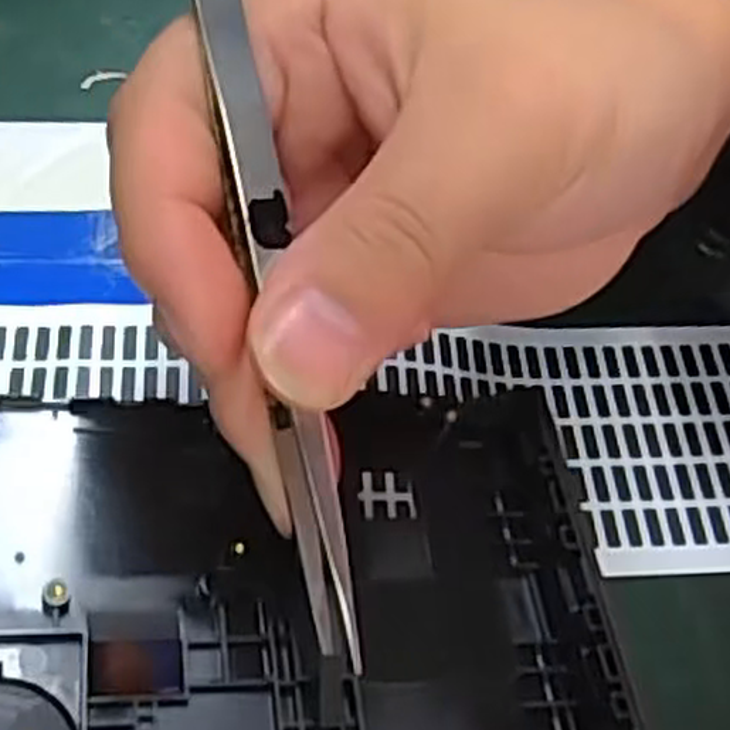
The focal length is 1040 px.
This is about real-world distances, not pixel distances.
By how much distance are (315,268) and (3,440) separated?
0.202 feet

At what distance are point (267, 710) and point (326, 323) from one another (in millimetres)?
56

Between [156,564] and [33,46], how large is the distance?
202mm

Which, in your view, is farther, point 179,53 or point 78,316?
point 78,316

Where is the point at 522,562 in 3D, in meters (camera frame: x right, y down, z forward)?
(0.026, 0.032, 0.178)

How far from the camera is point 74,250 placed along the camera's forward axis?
0.257 metres

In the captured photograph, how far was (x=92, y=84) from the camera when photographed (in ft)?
0.966

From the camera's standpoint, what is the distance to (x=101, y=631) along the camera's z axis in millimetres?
151

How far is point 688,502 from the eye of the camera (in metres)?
0.258

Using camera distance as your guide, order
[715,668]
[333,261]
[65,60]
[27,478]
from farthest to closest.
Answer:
[65,60]
[715,668]
[27,478]
[333,261]

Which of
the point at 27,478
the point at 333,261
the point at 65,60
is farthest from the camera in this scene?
the point at 65,60

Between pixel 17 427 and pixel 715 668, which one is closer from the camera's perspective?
pixel 17 427

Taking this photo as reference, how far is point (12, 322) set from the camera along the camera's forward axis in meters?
0.242

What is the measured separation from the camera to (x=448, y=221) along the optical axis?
5.57 inches

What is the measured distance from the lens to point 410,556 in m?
0.172

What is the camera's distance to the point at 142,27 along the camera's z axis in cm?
30.8

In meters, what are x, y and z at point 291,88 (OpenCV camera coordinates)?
(-0.011, -0.043, 0.158)

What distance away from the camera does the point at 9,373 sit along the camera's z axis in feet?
0.775

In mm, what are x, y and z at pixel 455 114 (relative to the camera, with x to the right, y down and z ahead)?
(13, -35, 144)

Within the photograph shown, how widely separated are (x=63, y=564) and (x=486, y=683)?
6.6 cm

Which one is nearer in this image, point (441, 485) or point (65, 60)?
point (441, 485)

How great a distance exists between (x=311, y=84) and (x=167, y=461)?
0.212 ft

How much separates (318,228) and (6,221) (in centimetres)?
14.6
